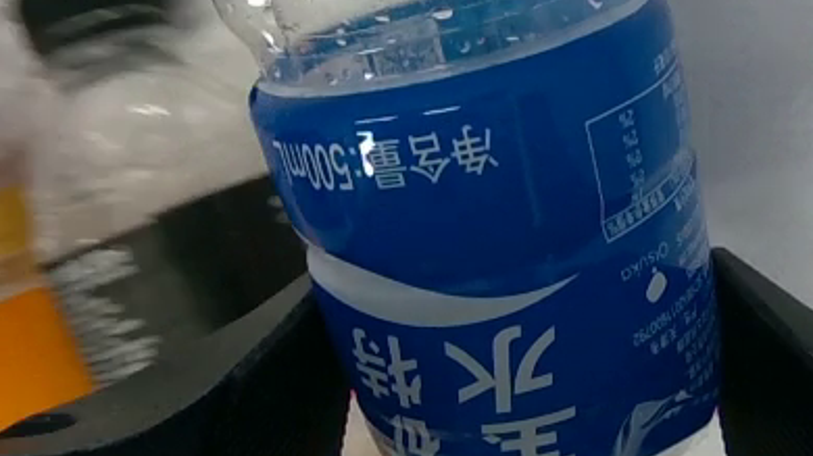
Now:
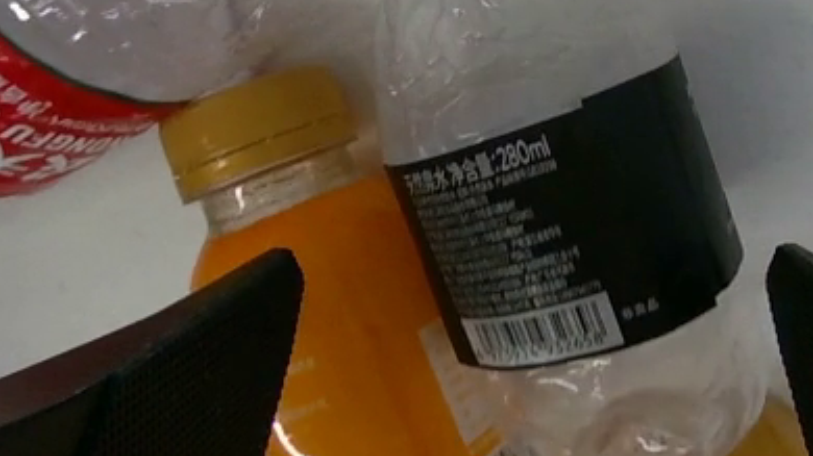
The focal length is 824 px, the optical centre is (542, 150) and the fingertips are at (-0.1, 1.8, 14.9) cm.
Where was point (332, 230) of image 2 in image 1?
[25, 318]
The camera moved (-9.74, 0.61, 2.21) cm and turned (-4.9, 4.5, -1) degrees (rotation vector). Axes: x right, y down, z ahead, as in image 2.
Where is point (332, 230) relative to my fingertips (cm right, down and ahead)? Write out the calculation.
Match in image 1: (25, 318)
Lens distortion: small
With the camera's turn undone = (25, 318) rotated by (4.9, -4.5, 1) degrees = (-64, 243)
Parallax in x = -64 - 332 = -396 px
Pixels from centre = -64 - 542 = -606 px
Depth = (focal length × move right - pixels from centre × move ahead) / parallax = (824 × (-9.74) - (-606) × 2.21) / (-396) = (-8025.76 - (-1339.26)) / (-396) = -6686.5 / (-396) = 16.9 cm
Right of the camera = (x - centre x) × depth / focal length = (332 - 542) × 16.9 / 824 = -4.3 cm
Down from the camera = (y - centre y) × depth / focal length = (230 - 150) × 16.9 / 824 = 1.6 cm
Offset = (right, down, depth) - fingertips = (-4.3, 1.6, 16.9) - (-0.1, 1.8, 14.9) = (-4.2, -0.2, 2.0) cm
Between the fingers? maybe
